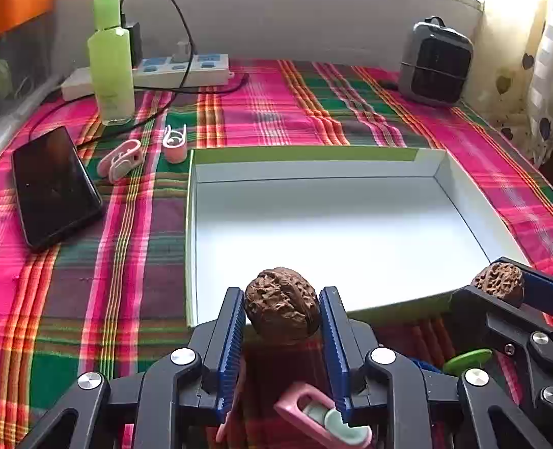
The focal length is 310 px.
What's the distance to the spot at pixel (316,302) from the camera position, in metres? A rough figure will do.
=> 0.11 meters
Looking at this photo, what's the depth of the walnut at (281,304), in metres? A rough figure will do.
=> 0.11 meters
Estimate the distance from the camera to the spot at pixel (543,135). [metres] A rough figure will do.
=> 0.46 meters
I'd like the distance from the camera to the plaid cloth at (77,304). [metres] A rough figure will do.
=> 0.17 meters
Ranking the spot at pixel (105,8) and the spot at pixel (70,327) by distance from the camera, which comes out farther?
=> The spot at pixel (105,8)
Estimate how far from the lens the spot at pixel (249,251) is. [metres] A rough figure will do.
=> 0.21 meters
